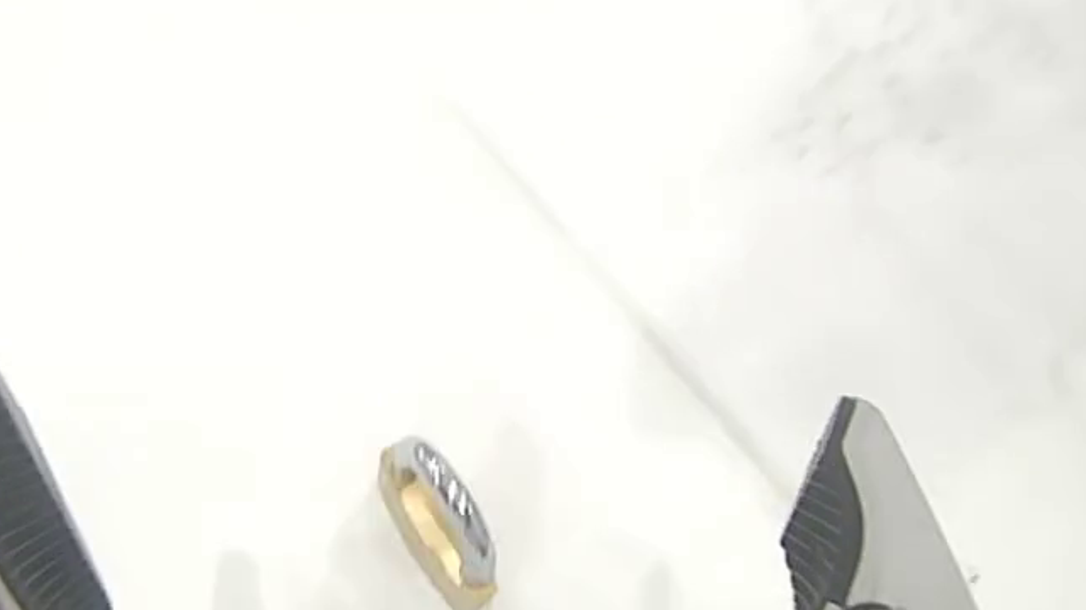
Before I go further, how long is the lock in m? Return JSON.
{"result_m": 0.051}
